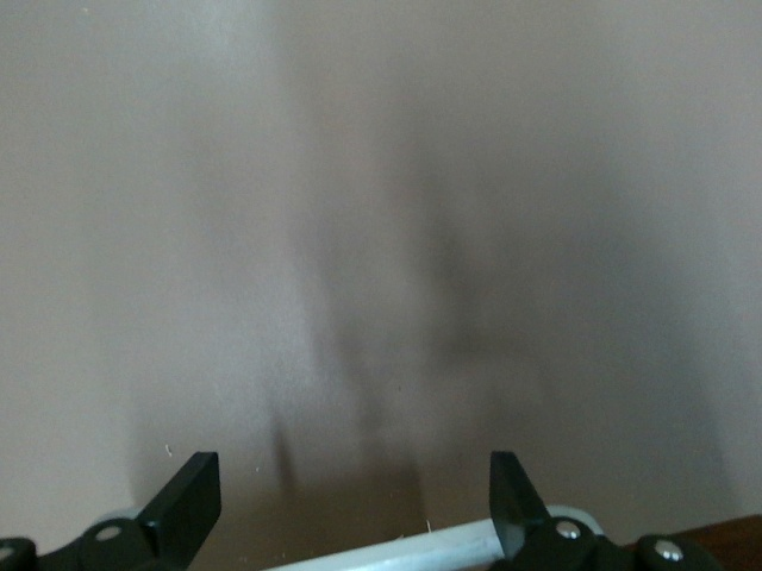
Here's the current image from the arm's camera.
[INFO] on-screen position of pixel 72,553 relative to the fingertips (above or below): Below.
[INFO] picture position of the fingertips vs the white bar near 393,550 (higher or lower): Higher.
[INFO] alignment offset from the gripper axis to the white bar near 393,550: Right by 14 mm, down by 38 mm.
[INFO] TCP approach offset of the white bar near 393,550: 7 mm.
